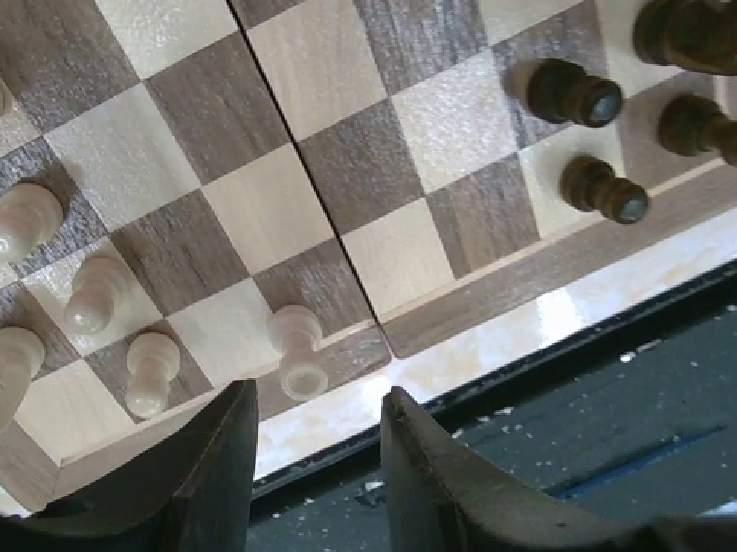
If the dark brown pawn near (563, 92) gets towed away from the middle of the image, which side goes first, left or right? Right.
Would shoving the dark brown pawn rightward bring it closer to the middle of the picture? No.
